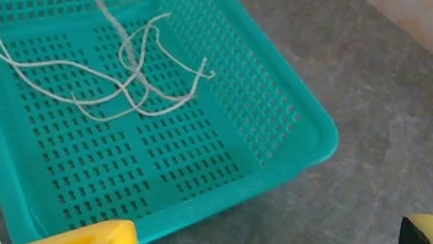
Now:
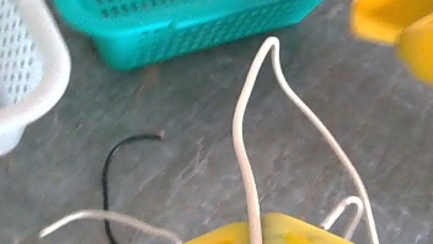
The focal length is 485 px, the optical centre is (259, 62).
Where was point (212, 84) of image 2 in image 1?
out of view
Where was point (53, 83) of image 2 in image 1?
out of view
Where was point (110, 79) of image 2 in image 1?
out of view
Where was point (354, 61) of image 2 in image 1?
[316, 228]
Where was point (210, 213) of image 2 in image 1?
out of view
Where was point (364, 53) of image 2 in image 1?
[325, 218]
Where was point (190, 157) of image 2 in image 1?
out of view
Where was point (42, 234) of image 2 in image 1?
out of view
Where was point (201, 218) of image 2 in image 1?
out of view
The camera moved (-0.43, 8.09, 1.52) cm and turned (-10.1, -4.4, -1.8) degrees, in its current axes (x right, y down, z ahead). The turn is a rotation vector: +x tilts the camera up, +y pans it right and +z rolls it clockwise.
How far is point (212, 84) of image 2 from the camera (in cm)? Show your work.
In image 1: out of view, so can't triangulate
Depth by eye: about 41.5 cm
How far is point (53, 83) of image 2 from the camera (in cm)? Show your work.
In image 1: out of view, so can't triangulate
Depth by eye: about 26.4 cm
